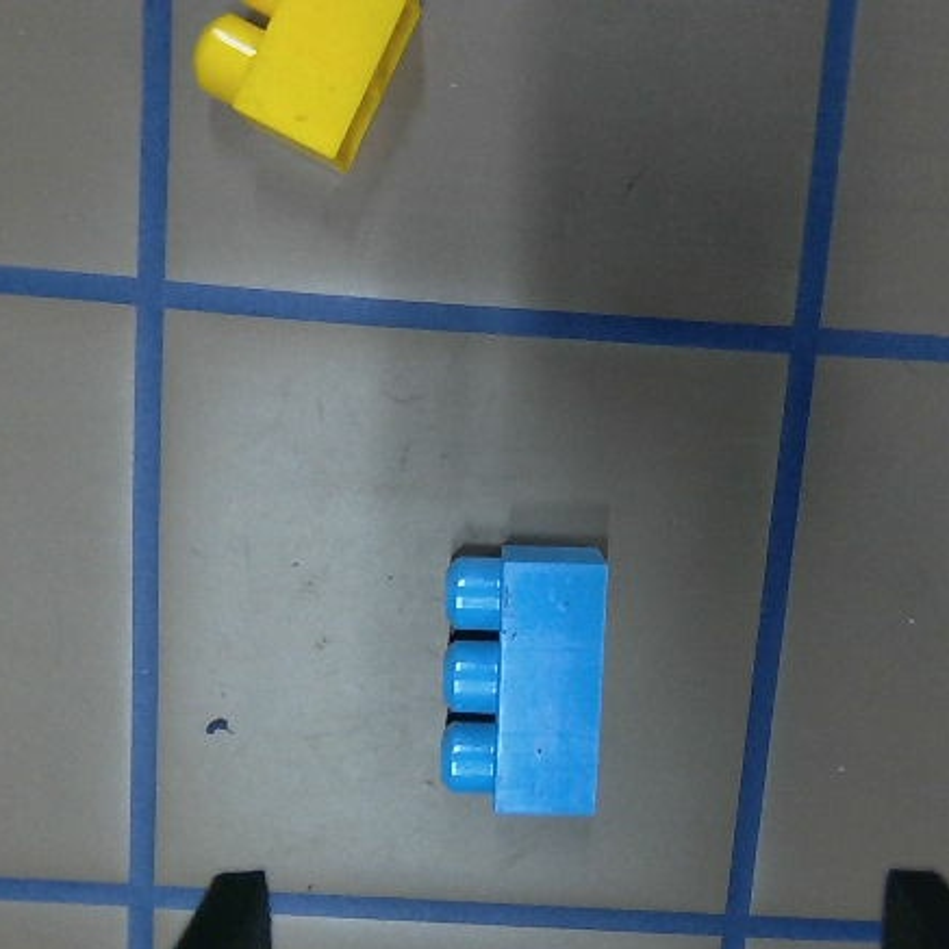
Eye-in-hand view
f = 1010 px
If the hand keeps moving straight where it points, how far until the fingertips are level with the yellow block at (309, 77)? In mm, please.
around 183 millimetres

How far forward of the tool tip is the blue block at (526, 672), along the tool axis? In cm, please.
around 19.9 centimetres

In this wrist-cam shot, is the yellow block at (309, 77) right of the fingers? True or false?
false

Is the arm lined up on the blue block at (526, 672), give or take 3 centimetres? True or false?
true

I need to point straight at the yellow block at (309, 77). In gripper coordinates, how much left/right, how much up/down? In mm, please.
left by 76 millimetres; up by 181 millimetres

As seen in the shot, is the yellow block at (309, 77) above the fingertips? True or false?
true

